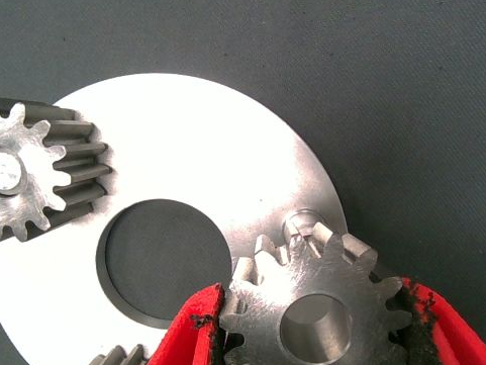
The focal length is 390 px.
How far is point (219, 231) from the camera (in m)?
0.145
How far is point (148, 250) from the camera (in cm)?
14.8
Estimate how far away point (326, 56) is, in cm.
13.7
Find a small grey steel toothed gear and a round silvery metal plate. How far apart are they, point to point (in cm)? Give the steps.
Small grey steel toothed gear: pixel (25, 168), depth ≈ 11.1 cm
Round silvery metal plate: pixel (194, 143), depth ≈ 13.5 cm
Difference across the image ≈ 4.5 cm
Depth difference = 13.5 − 11.1 = 2.4 cm
Total distance = √(difference across the image² + depth difference²) = √(4.5² + 2.4²) = 5.1 cm
